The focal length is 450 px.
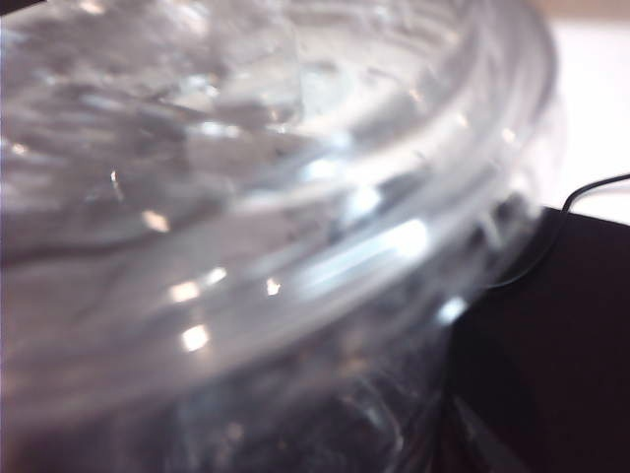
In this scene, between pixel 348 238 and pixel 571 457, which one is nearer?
pixel 571 457

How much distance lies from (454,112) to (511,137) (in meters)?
0.04

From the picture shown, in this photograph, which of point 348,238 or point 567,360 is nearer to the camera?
point 567,360

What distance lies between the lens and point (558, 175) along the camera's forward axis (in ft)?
0.74

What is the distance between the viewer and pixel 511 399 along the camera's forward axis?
14.3 centimetres

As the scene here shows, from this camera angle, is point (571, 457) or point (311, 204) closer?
point (571, 457)

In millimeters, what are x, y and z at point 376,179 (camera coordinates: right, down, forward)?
(32, -31, 253)

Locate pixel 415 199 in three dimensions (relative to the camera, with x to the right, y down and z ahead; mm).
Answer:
(51, -19, 237)

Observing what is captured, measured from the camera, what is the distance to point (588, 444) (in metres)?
0.13

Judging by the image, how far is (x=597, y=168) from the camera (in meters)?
0.23

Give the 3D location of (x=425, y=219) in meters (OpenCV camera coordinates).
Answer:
(0.053, -0.008, 0.224)

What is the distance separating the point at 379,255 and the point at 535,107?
16.2cm

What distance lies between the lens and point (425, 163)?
261 mm

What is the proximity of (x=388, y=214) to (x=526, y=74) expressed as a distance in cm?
17.6

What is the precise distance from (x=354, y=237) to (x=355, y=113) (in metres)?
0.12

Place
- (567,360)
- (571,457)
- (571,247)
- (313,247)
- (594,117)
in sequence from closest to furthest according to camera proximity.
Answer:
(571,457) < (567,360) < (571,247) < (313,247) < (594,117)

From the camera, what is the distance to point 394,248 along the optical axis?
21.2cm

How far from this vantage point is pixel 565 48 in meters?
0.33

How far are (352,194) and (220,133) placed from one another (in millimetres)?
111

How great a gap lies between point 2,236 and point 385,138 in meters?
0.23

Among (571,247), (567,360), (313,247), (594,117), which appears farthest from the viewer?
(594,117)

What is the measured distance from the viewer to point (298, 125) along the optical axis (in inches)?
11.99

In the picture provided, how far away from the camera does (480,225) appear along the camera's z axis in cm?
21.8
